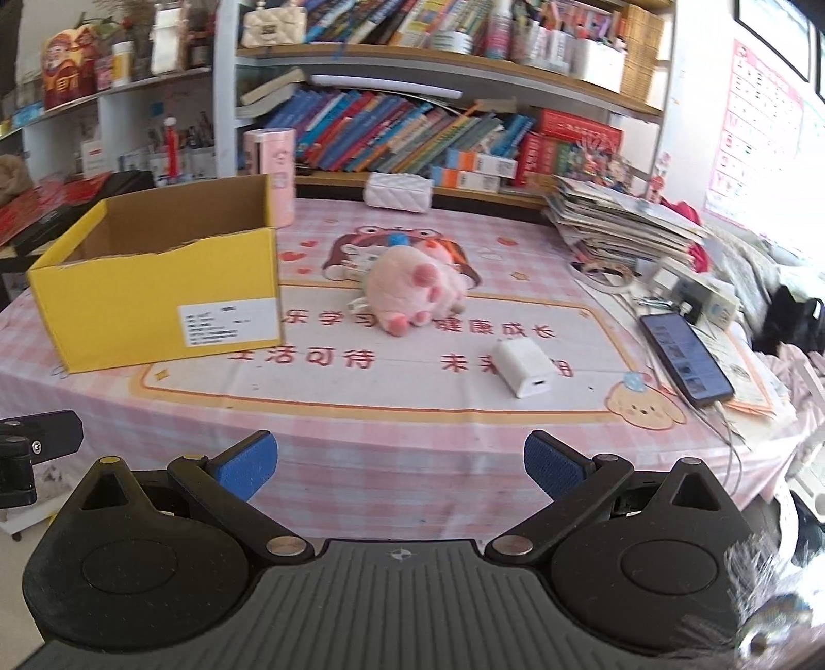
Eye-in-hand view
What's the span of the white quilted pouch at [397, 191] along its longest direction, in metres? Probably 0.126 m.
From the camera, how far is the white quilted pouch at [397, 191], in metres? I'd estimate 0.672 m.
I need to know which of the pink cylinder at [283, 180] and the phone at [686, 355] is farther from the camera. the pink cylinder
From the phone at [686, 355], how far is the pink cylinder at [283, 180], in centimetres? Around 62.8 cm.
